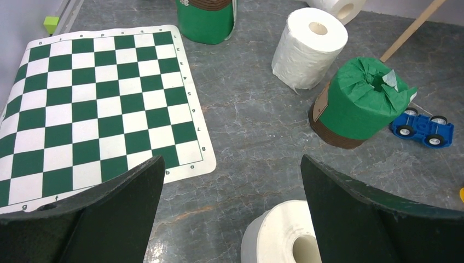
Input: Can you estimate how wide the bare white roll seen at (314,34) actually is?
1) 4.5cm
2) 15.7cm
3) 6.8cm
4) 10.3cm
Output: 4)
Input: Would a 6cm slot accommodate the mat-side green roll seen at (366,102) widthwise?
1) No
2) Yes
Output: 1)
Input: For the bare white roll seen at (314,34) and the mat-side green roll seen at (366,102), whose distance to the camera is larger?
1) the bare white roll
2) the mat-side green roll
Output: 1)
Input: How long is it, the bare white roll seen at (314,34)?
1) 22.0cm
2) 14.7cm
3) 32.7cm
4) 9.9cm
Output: 2)
